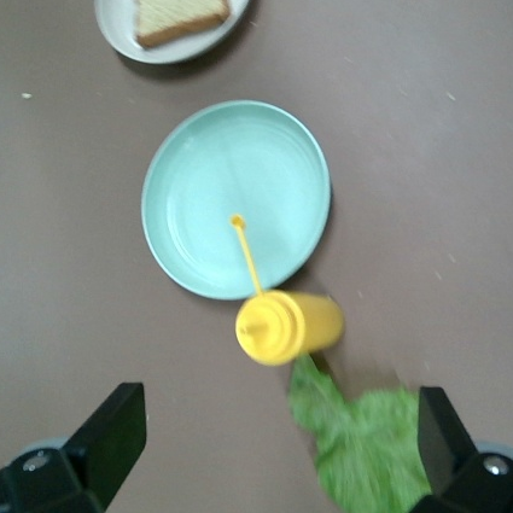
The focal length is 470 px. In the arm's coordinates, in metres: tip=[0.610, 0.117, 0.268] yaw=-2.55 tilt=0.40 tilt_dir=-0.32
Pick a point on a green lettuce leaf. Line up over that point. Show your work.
Green lettuce leaf: at (368, 460)
Going straight down, the gripper lands at: (377, 348)
Offset right in the image ≈ -0.008 m
Offset up in the image ≈ -0.091 m
Image right, in the arm's axes = (cos(yaw), sin(yaw)) = (cos(-2.55), sin(-2.55)) = (-0.830, -0.558)
Image up, in the arm's axes = (-sin(yaw), cos(yaw)) = (0.558, -0.830)
Move = offset right × image right + offset up × image up = -0.008 × (-0.830, -0.558) + (-0.091) × (0.558, -0.830) = (-0.044, 0.080) m
Goal = tip + move = (0.610, 0.117) + (-0.044, 0.080) = (0.566, 0.197) m
Length of the move = √((-0.044)² + 0.080²) = 0.091 m
Already lined up (within 0.02 m)? 0.091 ≥ 0.02, so no
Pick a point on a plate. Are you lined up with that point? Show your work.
Plate: at (243, 157)
Going straight down, the gripper lands at: (377, 348)
Offset right in the image ≈ -0.130 m
Offset up in the image ≈ 0.191 m
Image right, in the arm's axes = (cos(yaw), sin(yaw)) = (cos(-2.55), sin(-2.55)) = (-0.830, -0.558)
Image up, in the arm's axes = (-sin(yaw), cos(yaw)) = (0.558, -0.830)
Move = offset right × image right + offset up × image up = -0.130 × (-0.830, -0.558) + 0.191 × (0.558, -0.830) = (0.214, -0.086) m
Goal = tip + move = (0.610, 0.117) + (0.214, -0.086) = (0.824, 0.031) m
Length of the move = √(0.214² + (-0.086)²) = 0.231 m
Lined up (within 0.02 m)? 0.231 ≥ 0.02, so no
